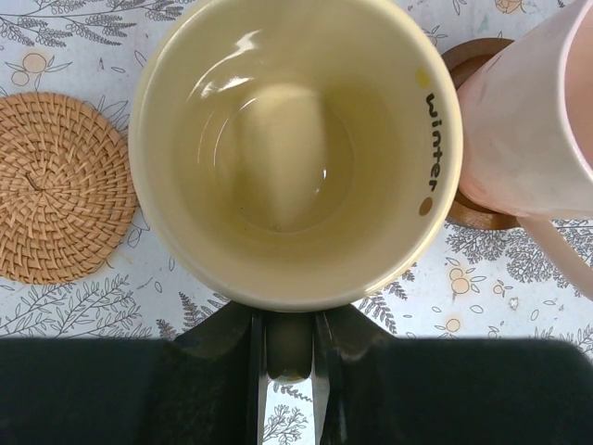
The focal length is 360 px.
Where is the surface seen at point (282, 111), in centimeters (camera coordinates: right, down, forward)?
(-0.6, -4.1, 12.7)

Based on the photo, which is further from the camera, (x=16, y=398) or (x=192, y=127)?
(x=192, y=127)

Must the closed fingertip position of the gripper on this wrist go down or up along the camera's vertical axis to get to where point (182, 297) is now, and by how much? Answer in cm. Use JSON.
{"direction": "down", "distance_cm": 2.0}

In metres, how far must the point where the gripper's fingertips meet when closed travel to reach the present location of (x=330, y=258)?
0.045

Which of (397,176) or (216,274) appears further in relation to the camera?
(397,176)

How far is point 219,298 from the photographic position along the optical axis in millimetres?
201

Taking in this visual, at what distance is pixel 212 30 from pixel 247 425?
88 mm

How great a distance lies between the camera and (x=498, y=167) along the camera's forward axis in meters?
0.153

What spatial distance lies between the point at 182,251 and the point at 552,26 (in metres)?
0.144

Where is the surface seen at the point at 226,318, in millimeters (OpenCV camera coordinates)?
(-18, 23, 89)

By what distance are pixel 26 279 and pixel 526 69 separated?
0.249 meters

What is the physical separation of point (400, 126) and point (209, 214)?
6.3cm

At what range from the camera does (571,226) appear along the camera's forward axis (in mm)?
222

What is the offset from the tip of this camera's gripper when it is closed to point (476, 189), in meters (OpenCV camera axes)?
(0.093, -0.038, 0.031)

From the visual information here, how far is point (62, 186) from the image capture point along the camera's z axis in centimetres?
18.6

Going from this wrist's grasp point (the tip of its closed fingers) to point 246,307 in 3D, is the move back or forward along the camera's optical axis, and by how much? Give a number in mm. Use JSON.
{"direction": "back", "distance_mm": 52}

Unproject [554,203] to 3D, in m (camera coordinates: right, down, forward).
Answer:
(0.102, -0.010, 0.142)

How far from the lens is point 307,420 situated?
20.7 cm

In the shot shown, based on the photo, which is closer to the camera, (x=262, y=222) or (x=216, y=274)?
(x=216, y=274)

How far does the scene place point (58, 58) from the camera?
0.190 meters

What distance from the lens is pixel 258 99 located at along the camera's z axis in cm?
12.4

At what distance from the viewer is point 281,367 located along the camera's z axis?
101 millimetres

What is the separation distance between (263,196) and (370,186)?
39 millimetres

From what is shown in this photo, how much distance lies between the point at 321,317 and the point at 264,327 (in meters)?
0.016

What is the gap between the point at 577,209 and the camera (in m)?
0.137

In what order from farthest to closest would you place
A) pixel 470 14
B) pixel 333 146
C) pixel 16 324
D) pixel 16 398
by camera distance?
1. pixel 470 14
2. pixel 16 324
3. pixel 333 146
4. pixel 16 398

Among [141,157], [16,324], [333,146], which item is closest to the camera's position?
[141,157]
